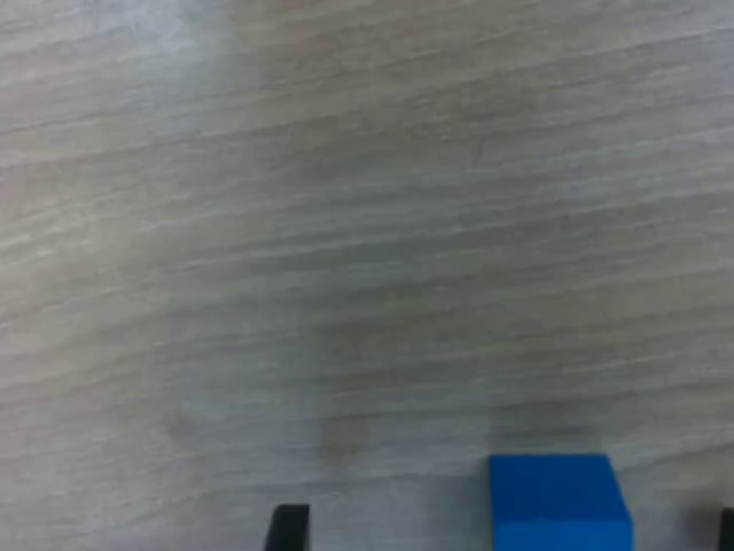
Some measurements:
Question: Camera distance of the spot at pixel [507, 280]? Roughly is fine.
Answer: 148 mm

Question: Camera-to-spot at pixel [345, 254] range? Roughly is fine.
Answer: 151 mm

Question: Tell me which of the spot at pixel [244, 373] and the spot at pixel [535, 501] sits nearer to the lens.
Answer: The spot at pixel [535, 501]

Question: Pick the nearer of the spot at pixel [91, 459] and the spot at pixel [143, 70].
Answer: The spot at pixel [143, 70]

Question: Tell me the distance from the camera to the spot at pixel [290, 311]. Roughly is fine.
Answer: 156 mm

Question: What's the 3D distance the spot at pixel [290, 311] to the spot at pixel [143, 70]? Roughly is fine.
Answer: 59 mm

